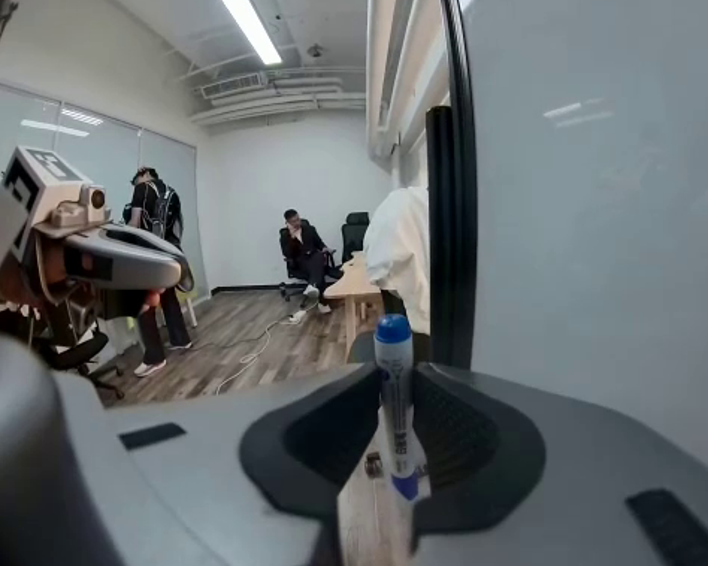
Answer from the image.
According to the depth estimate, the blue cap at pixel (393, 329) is 102 mm from the camera.
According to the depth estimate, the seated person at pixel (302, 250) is 2873 mm from the camera.
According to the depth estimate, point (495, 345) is 110 mm from the camera.
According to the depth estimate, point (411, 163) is 2398 mm from the camera.
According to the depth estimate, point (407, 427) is 115 mm from the camera.
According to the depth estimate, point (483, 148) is 94 mm from the camera.
